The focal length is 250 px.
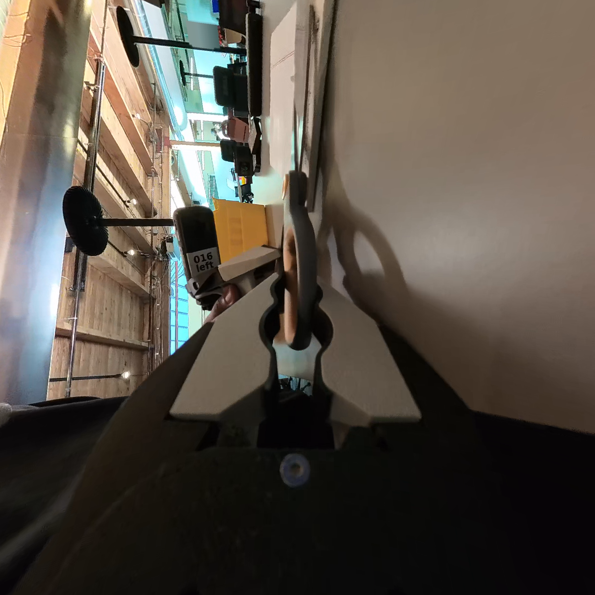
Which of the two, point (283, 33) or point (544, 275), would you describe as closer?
point (544, 275)

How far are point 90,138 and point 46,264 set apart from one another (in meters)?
2.70

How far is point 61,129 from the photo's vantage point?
2.37 m

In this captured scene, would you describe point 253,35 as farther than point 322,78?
Yes

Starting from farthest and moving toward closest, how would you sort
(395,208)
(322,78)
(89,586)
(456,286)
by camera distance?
(322,78) → (395,208) → (456,286) → (89,586)

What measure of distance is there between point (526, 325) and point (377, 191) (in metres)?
0.07

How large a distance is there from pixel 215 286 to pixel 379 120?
0.602 ft

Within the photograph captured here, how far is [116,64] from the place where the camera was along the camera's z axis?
4.60 m

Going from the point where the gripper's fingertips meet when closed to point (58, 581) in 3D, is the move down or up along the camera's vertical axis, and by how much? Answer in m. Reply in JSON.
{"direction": "down", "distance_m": 0.058}

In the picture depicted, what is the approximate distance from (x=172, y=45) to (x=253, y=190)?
279.6cm

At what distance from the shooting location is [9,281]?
1.93 metres

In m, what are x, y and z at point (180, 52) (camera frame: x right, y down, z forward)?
(-2.283, -4.773, 4.858)

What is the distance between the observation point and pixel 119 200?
15.660ft

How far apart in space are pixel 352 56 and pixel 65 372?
4564 mm

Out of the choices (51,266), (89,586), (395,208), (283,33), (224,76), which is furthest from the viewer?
(51,266)

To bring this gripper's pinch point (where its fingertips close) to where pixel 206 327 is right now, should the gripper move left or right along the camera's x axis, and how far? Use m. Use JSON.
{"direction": "left", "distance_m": 0.034}

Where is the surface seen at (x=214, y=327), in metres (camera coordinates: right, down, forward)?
(-0.031, 0.011, 0.093)

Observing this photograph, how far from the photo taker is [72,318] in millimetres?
3237

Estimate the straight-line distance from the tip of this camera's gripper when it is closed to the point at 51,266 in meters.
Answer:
2.86

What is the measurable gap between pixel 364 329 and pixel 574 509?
0.195ft

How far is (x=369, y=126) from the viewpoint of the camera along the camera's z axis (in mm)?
102

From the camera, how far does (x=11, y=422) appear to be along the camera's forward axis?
0.22 metres

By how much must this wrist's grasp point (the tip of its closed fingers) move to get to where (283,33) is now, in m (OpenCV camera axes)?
(-0.013, -0.232, 0.080)

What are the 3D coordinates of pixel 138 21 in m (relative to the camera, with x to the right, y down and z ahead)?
(-3.058, -5.309, 4.797)

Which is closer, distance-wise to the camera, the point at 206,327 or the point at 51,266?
the point at 206,327

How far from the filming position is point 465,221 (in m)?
0.06

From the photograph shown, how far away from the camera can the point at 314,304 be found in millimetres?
113
